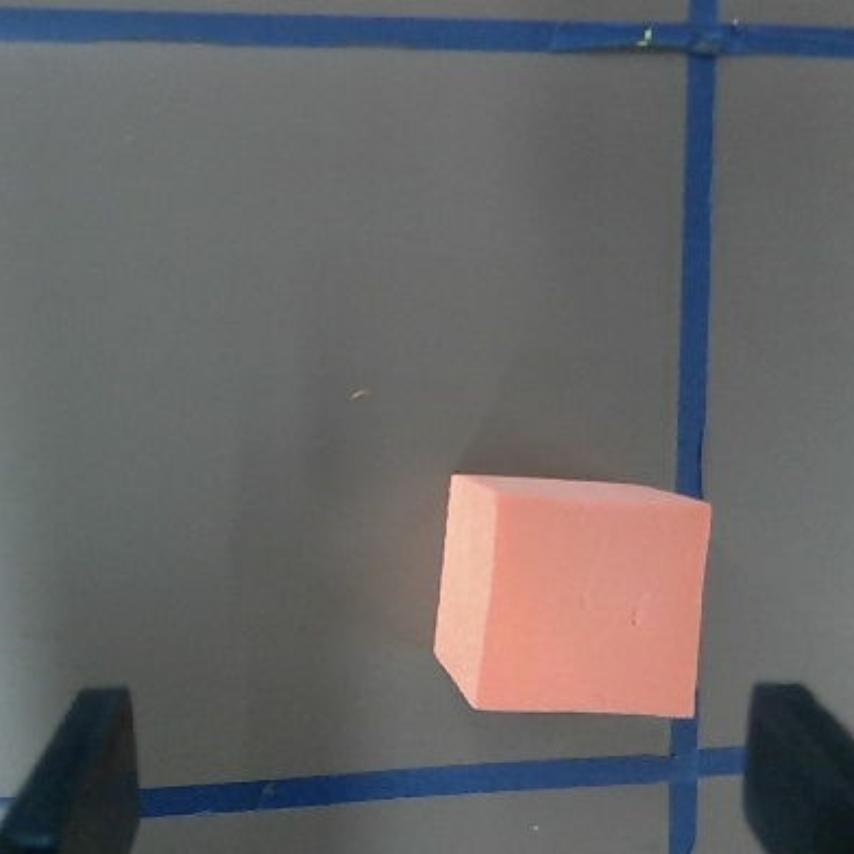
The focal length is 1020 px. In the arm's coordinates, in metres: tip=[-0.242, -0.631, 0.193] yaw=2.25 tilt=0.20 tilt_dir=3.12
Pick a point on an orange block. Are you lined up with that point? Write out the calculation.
Orange block: at (571, 591)
Going straight down, the gripper lands at: (344, 560)
Error right in the picture ≈ 0.056 m
Error up in the picture ≈ -0.001 m
Picture right, in the arm's axes = (cos(yaw), sin(yaw)) = (cos(2.25), sin(2.25)) = (-0.628, 0.778)
Picture up, in the arm's axes = (-sin(yaw), cos(yaw)) = (-0.778, -0.628)
Move = error right * picture right + error up * picture up = 0.056 * (-0.628, 0.778) + (-0.001) * (-0.778, -0.628) = (-0.034, 0.044) m
Target = tip + move = (-0.242, -0.631) + (-0.034, 0.044) = (-0.276, -0.587) m
Length of the move = sqrt((-0.034)^2 + 0.044^2) = 0.056 m
Lined up (within 0.02 m)? 0.056 >= 0.02, so no
